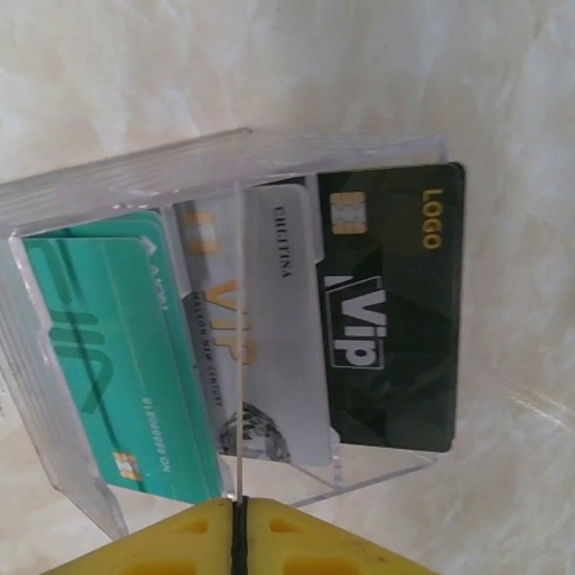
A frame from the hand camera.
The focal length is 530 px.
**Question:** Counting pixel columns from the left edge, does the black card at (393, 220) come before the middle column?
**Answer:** no

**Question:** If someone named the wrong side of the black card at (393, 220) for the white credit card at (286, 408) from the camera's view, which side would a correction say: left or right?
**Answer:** left

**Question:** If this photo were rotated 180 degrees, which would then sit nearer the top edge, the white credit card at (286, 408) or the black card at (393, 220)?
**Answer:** the white credit card

